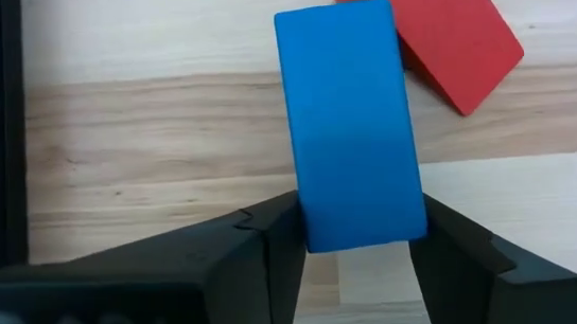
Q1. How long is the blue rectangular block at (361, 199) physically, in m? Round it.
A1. Estimated 0.06 m.

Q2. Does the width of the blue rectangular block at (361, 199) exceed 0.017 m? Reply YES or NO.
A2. YES.

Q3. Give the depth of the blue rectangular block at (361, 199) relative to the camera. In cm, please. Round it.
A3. Close to 8 cm.

